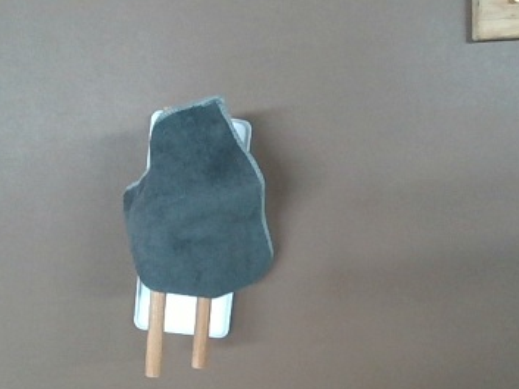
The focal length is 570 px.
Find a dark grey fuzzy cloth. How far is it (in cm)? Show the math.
Pixel: (194, 210)
Edge pixels: (177, 107), (213, 297)
Size in the image = √((213 − 177)² + (297 − 107)²) = 193 px
Real size ≈ 16.9 cm
Depth = focal length × real size / size in the image = 570 × 16.9 / 193 = 49.9 cm
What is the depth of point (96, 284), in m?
0.64
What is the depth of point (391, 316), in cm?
64.2
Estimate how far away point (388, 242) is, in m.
0.63
